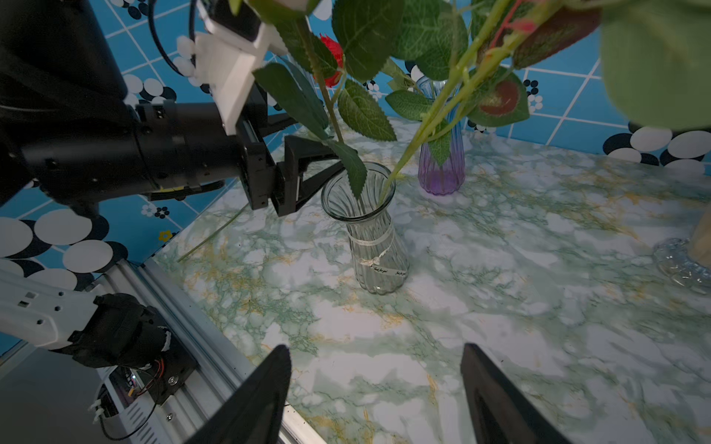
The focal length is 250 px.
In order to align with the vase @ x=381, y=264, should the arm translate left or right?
Right.
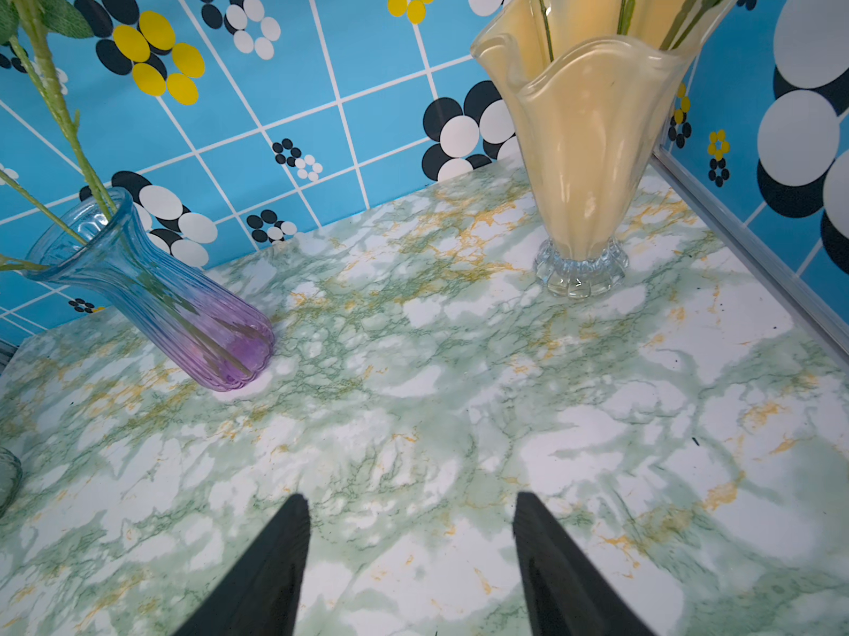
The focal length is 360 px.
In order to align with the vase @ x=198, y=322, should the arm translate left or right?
Left.
